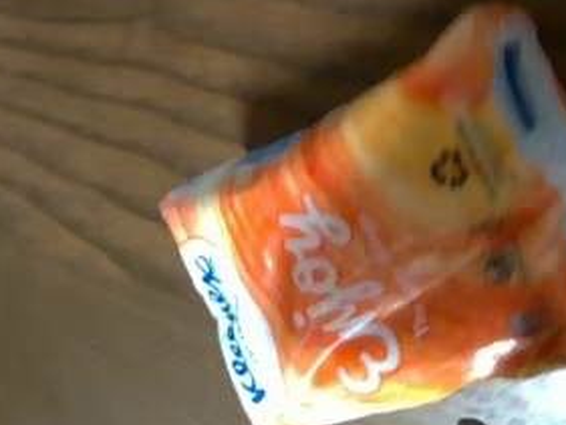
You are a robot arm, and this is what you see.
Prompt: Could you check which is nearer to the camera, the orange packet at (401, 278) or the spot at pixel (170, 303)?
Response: The orange packet at (401, 278)

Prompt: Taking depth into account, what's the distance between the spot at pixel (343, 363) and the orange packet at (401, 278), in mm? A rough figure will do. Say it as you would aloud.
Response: Eighteen millimetres

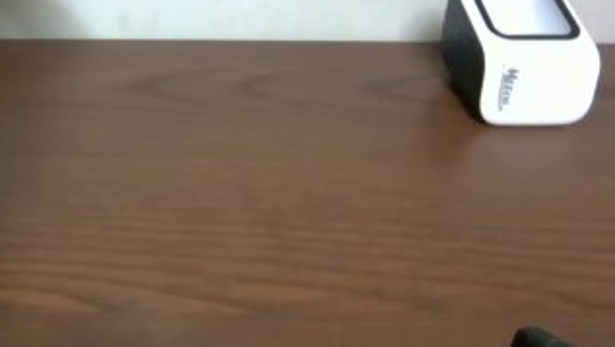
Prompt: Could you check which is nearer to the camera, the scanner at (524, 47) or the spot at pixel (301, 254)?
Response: The spot at pixel (301, 254)

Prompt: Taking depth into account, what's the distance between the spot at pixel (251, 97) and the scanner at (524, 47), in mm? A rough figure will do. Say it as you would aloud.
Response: Two hundred six millimetres

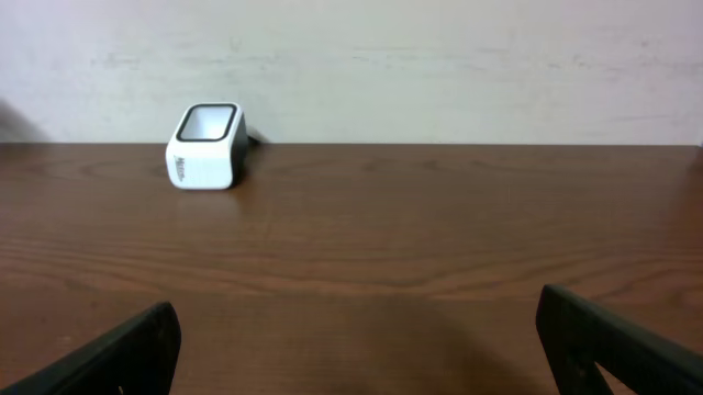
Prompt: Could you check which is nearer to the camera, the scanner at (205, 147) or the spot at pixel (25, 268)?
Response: The spot at pixel (25, 268)

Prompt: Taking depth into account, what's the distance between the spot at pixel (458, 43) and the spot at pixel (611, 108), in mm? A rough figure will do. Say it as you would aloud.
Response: Two hundred sixty-nine millimetres

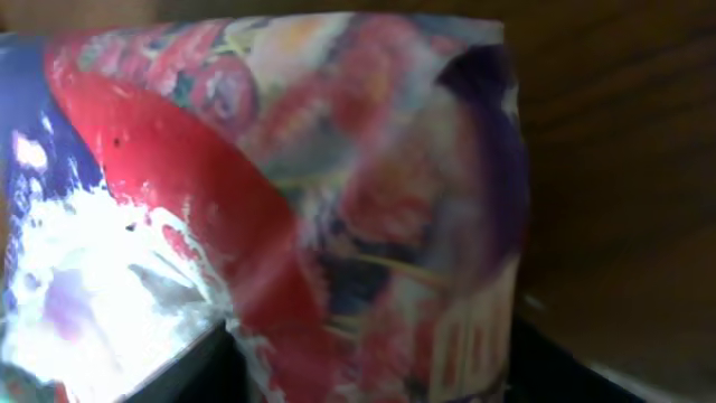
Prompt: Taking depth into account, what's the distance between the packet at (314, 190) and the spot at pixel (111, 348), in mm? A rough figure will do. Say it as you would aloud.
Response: Sixty-six millimetres

